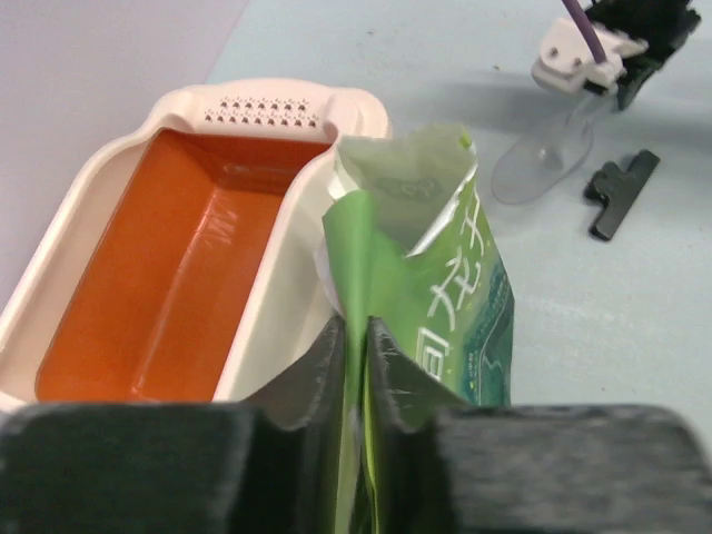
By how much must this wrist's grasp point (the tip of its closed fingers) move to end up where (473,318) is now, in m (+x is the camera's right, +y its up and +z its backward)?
(0.069, -0.011, -0.107)

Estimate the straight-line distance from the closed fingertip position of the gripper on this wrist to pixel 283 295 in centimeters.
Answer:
18.1

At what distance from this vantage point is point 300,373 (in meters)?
0.097

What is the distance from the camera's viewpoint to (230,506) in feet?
0.117

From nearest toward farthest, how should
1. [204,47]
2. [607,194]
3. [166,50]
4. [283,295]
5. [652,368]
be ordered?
[283,295] < [652,368] < [607,194] < [166,50] < [204,47]

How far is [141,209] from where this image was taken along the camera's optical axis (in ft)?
1.562

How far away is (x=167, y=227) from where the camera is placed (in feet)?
1.668

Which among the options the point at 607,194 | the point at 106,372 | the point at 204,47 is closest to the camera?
the point at 607,194

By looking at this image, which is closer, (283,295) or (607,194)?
(283,295)

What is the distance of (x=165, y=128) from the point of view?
0.468 metres

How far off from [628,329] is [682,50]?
31.4 centimetres

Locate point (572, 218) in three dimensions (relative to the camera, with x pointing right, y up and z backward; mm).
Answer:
(210, 51, -427)

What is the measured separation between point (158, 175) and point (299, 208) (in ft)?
0.811

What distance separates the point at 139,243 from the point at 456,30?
467 millimetres

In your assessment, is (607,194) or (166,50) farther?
(166,50)

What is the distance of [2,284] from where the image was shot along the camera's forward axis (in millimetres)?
469

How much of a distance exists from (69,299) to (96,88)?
26.3 cm

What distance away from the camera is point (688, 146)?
0.420 m

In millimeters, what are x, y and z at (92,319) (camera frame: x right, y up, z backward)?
(-276, -51, -446)

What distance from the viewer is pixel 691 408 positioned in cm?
34.5

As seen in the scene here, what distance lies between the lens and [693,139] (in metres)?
0.420

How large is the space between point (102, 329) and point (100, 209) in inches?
5.03

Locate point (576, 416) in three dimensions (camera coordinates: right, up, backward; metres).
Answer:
(0.017, -0.012, -0.034)

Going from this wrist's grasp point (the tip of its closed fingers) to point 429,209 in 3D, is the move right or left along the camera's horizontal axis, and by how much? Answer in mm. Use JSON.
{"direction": "right", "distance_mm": 37}

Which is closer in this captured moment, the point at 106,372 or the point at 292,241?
the point at 292,241

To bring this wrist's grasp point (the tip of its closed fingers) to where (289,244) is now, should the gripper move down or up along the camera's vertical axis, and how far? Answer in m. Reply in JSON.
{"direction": "up", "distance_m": 0.037}

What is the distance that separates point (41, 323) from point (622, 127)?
598mm
